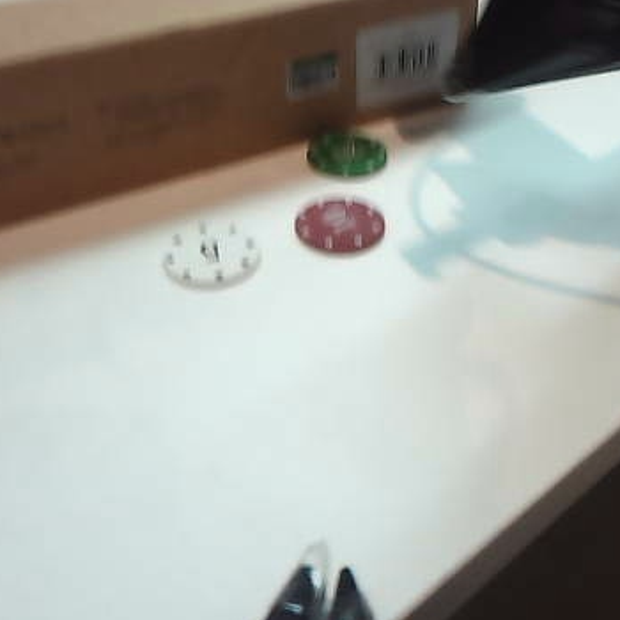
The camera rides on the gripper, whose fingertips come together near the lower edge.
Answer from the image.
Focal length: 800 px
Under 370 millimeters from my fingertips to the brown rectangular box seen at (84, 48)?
yes
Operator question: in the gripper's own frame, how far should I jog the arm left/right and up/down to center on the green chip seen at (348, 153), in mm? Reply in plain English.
Shift 18 millimeters to the left and 54 millimeters down.
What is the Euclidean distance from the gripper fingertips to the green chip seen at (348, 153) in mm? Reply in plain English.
The gap is 305 millimeters.
